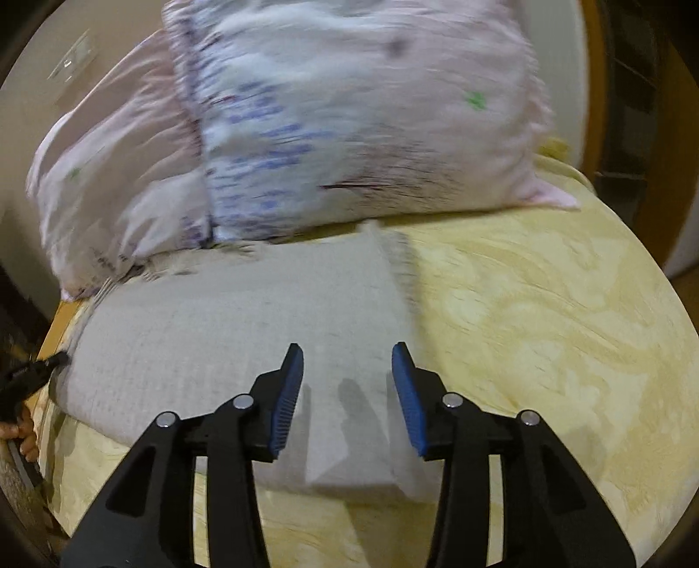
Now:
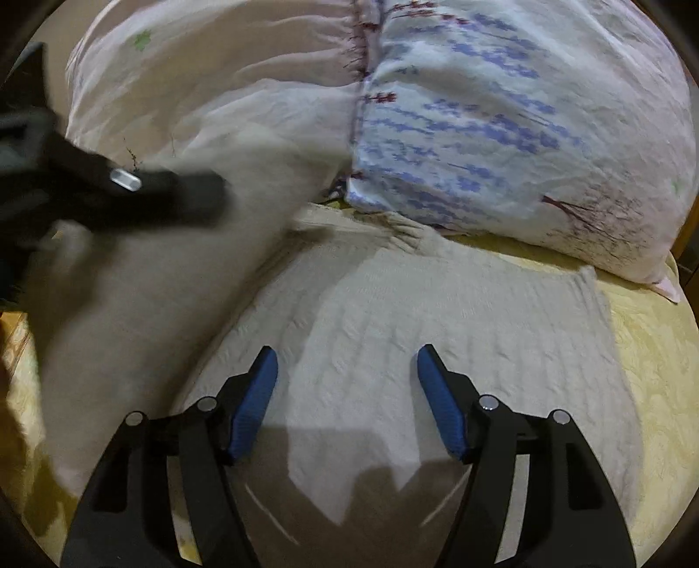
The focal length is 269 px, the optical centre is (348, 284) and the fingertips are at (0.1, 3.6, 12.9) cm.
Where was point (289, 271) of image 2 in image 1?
[185, 300]
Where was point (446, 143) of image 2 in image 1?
[247, 186]
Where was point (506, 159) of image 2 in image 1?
[282, 177]
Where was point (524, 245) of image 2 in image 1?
[346, 224]
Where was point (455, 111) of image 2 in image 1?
[243, 163]
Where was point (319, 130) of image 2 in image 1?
[190, 203]
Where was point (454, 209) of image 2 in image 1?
[271, 223]
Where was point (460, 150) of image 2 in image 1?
[256, 185]
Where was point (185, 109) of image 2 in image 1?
[117, 212]
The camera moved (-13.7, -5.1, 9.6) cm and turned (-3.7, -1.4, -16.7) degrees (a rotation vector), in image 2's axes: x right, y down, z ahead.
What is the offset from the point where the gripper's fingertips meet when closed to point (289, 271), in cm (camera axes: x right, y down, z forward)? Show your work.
Same point in image 1: (185, 300)
Lens distortion: too large to triangulate
Estimated depth ~ 17.2 cm
Right of the camera = (x - centre x) * depth / focal length = (289 - 348) * 17.2 / 269 = -3.8 cm
Down from the camera = (y - centre y) * depth / focal length = (271 - 284) * 17.2 / 269 = -0.8 cm
From the fingertips = (right, down, depth) - fingertips = (-3.8, -0.8, 17.2) - (0.1, 3.6, 12.9) = (-3.9, -4.4, 4.3) cm
Is that point where the fingertips would close? no
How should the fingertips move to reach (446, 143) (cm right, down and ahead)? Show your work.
Same point in image 1: (247, 186)
Lens distortion: too large to triangulate
Estimated depth ~ 16.2 cm
Right of the camera ~ 6.9 cm
Down from the camera ~ -9.9 cm
From the fingertips = (right, down, depth) - fingertips = (6.9, -9.9, 16.2) - (0.1, 3.6, 12.9) = (6.8, -13.5, 3.3) cm
Is that point where the fingertips would close? no
